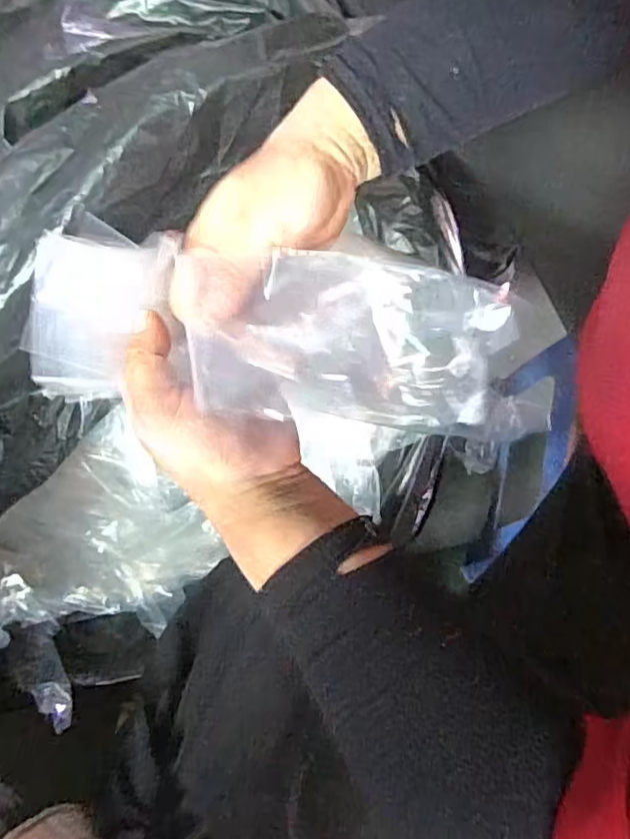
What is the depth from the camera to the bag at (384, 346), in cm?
27.5
